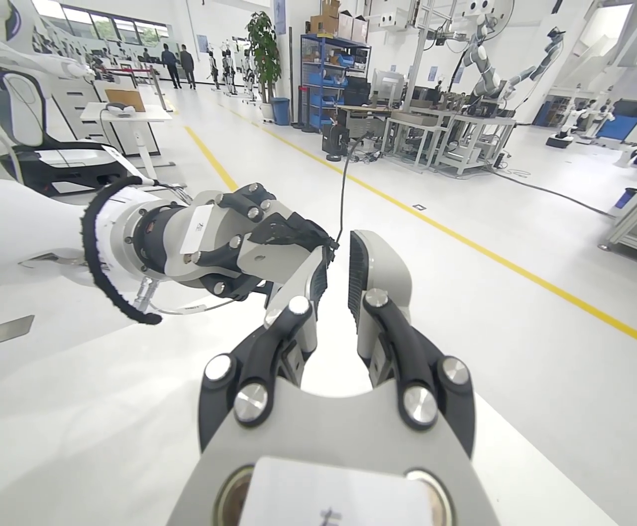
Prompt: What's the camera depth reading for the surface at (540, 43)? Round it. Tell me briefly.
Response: Close to 3.8 m.

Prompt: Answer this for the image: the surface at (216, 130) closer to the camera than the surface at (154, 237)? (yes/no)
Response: No

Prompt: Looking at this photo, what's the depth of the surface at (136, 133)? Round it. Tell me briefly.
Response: Around 2.1 m.

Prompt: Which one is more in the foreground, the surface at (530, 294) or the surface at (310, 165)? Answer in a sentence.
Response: The surface at (530, 294) is nearer.

